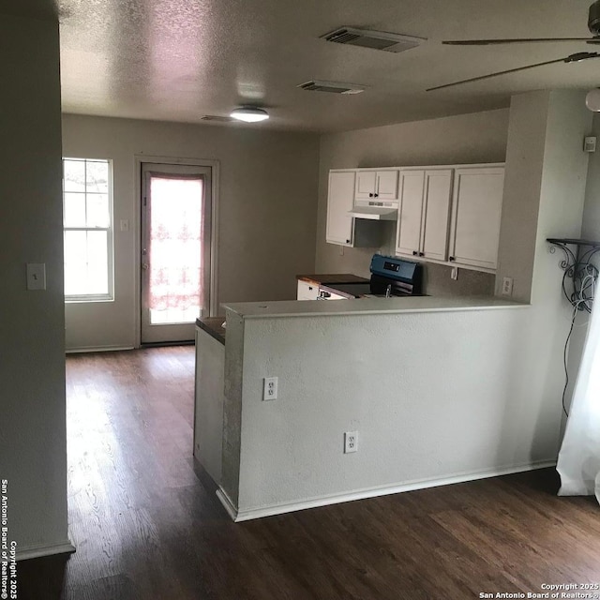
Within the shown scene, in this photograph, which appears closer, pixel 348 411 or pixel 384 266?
pixel 348 411

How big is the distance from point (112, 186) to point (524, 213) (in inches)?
168

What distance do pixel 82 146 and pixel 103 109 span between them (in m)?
0.76

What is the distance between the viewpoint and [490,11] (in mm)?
2324

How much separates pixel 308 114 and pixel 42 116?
10.0 ft

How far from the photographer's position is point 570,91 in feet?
12.4

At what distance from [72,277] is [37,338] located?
3.97 metres

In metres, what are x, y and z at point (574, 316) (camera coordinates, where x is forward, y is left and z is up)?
(4.10, -1.80, -0.11)

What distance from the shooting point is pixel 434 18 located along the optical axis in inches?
94.8

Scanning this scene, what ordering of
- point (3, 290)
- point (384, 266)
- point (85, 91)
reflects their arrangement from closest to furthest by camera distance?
point (3, 290), point (85, 91), point (384, 266)

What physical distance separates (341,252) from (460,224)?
244cm

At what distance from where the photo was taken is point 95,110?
19.0 feet

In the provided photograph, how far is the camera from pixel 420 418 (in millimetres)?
3785

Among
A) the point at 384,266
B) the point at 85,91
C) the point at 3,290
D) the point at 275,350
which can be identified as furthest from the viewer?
the point at 384,266

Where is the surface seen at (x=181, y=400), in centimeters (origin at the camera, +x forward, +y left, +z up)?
(522, 99, -84)

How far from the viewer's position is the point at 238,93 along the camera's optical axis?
14.3 feet

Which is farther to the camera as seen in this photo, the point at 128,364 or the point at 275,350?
the point at 128,364

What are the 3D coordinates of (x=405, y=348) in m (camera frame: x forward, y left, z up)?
(3.66, -0.62, -0.28)

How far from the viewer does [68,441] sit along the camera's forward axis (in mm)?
4297

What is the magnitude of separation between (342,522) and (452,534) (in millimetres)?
584

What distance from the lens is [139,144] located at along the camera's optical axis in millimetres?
6516

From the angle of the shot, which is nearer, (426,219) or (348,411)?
(348,411)

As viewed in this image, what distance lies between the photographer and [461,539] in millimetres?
3271
